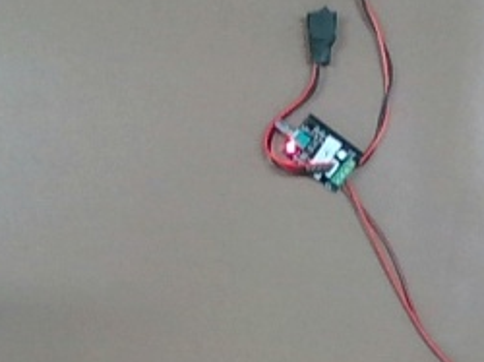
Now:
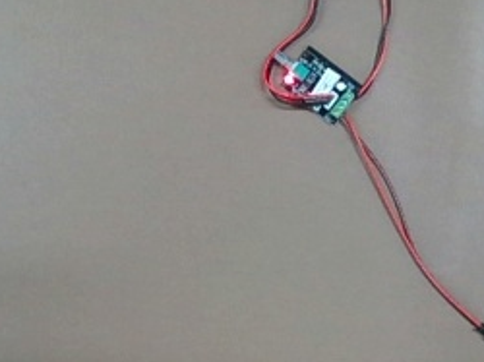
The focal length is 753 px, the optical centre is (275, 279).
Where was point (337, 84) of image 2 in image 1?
[338, 152]
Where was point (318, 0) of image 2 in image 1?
[319, 70]
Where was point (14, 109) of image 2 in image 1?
[18, 175]
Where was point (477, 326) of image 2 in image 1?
out of view
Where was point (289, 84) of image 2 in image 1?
[290, 152]
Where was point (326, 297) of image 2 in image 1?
out of view
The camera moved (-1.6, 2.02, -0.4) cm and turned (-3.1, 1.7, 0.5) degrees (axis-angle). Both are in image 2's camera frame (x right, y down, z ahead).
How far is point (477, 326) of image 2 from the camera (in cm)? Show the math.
In image 1: out of view, so can't triangulate
Depth ~ 57.4 cm
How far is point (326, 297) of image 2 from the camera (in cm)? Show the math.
In image 1: out of view, so can't triangulate
Depth ~ 57.2 cm
